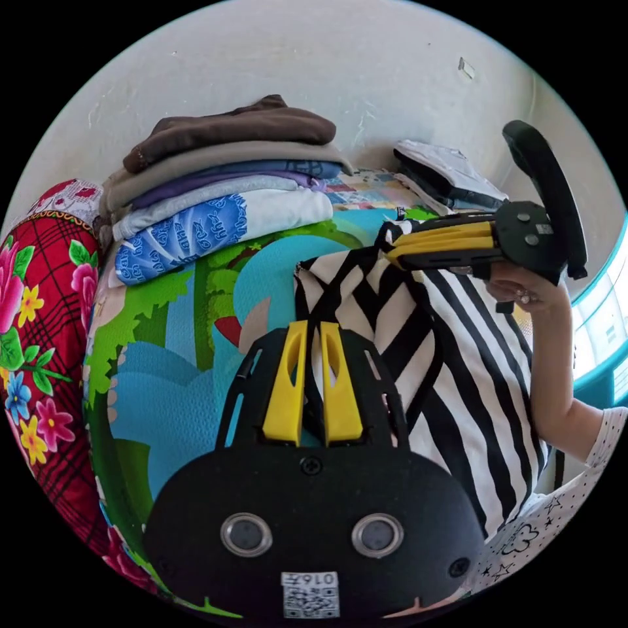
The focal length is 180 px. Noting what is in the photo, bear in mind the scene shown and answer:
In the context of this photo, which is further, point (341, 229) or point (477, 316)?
point (341, 229)

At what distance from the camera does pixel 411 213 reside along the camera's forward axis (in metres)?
0.42

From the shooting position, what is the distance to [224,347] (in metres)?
0.21

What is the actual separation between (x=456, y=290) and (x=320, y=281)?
0.24m

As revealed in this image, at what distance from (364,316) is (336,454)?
0.20 meters

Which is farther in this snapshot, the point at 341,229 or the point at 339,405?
the point at 341,229

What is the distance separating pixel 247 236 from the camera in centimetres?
27.5

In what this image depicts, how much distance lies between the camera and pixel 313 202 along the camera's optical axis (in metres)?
0.29

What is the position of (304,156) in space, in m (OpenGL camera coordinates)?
(-0.020, 0.267, -0.230)

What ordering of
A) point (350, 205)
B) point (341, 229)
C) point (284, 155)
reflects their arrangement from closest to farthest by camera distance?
point (284, 155), point (341, 229), point (350, 205)

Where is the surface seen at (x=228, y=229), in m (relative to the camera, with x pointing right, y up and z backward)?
(-0.137, 0.141, -0.247)

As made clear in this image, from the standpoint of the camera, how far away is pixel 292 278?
0.27 meters

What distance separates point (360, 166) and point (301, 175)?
501mm

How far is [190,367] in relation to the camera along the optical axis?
188mm

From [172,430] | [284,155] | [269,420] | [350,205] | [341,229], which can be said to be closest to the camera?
[269,420]

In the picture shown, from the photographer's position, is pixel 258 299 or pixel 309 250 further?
pixel 309 250

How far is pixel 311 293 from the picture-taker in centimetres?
24.7

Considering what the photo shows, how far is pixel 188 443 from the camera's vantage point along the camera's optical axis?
143mm

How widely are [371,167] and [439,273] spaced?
618 mm

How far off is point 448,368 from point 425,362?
0.04 meters

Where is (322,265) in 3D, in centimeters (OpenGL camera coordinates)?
(0.7, 7.8, -25.6)

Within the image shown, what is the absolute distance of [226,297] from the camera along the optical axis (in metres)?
0.24

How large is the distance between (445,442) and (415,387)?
8.1 cm
